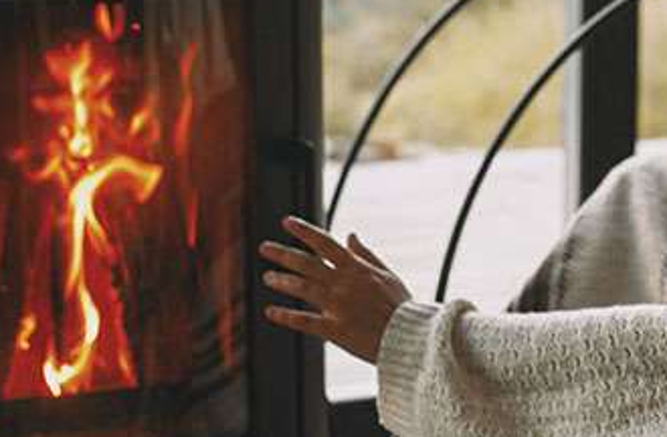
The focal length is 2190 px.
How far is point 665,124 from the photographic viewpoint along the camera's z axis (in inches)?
128

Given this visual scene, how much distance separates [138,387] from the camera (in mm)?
2106

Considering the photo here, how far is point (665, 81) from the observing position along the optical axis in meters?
3.22

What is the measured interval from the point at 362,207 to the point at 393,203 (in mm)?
44

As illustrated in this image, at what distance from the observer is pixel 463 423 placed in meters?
1.87

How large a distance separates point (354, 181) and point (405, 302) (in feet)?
3.98

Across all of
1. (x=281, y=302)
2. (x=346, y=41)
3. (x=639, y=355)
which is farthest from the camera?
(x=346, y=41)

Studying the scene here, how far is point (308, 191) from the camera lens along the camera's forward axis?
212 centimetres

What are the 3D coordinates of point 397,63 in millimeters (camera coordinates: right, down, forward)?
(81, -195, 2765)

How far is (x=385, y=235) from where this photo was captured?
3206 millimetres

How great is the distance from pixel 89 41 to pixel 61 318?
0.86ft

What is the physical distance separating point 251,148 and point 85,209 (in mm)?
169

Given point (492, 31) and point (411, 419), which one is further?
point (492, 31)

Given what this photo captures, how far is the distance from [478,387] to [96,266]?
40 centimetres

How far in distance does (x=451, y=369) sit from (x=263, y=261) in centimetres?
32

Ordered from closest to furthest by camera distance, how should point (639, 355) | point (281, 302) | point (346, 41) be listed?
point (639, 355) → point (281, 302) → point (346, 41)

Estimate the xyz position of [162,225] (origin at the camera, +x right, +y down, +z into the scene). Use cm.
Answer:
(-16, 1, 207)

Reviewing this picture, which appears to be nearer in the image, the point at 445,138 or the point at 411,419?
the point at 411,419

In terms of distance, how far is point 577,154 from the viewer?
3.17 m

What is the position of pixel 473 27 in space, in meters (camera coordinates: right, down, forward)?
(0.20, -0.27, 3.09)

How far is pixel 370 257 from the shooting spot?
6.53 ft

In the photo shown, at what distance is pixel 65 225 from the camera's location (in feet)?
6.66

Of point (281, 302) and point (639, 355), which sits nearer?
point (639, 355)
